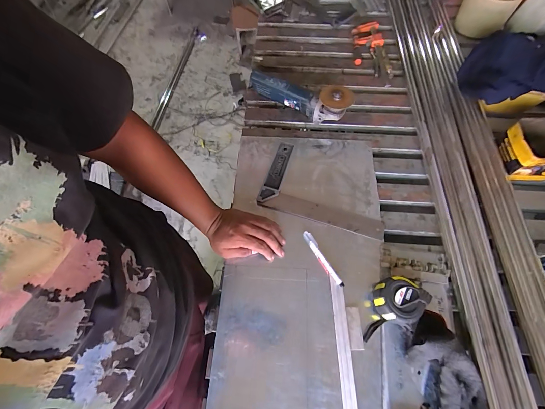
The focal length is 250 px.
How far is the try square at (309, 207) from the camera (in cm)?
60.8
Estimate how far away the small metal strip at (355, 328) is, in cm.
48.4
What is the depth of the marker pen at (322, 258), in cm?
54.4
